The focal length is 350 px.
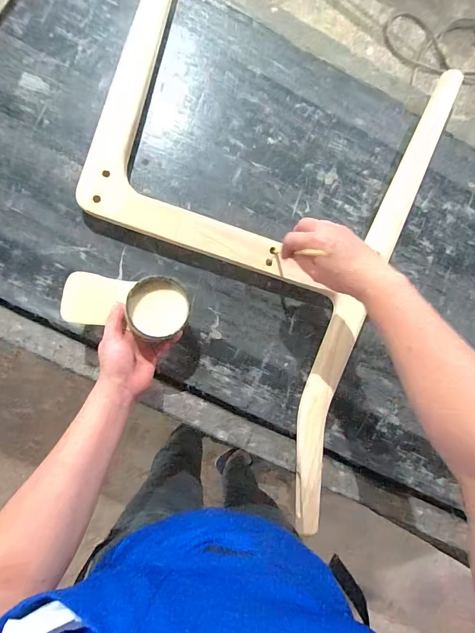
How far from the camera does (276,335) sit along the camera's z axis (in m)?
0.566

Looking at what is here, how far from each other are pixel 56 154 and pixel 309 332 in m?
0.478

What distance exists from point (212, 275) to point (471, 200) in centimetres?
46.6

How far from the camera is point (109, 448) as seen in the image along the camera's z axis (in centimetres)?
41.2

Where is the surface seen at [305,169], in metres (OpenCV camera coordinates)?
(0.113, -0.242, 0.575)

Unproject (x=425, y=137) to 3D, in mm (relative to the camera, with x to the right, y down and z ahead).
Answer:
(312, -296, 574)

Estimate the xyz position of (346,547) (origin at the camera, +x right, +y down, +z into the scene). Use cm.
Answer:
(38.0, 80.9, 122.7)

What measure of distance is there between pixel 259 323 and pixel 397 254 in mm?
263

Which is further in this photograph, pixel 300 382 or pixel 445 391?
pixel 300 382

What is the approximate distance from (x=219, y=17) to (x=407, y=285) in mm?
546

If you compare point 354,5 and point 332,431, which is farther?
point 354,5

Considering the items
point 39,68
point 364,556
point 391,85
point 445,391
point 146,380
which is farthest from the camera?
point 364,556

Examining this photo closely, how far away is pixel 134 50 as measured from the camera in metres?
0.530

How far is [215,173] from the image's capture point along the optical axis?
56.6cm

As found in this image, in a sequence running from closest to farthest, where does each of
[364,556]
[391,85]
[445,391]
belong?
[445,391]
[391,85]
[364,556]

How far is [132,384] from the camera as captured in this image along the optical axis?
0.447 m

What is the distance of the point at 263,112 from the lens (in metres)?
0.575

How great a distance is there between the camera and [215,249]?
530 mm

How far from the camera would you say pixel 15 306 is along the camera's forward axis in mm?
526

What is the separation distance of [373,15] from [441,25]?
0.280 m

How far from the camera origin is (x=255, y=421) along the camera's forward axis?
0.564 metres

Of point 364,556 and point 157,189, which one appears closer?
point 157,189

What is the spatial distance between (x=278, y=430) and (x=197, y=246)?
1.034ft
